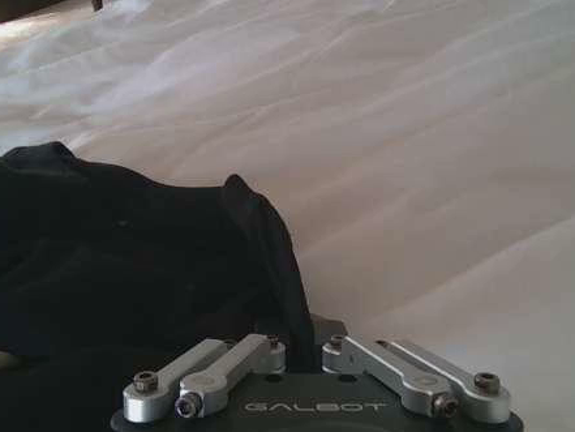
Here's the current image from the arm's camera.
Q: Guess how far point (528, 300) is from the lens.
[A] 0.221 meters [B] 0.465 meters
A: A
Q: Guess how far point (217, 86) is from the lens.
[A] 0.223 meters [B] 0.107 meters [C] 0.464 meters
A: C
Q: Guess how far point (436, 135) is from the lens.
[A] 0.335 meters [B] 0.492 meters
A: A
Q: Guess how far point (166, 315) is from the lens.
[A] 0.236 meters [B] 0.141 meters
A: A
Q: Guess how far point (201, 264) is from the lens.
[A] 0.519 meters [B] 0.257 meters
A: B
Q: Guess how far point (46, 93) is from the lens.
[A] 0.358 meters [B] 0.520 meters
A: B
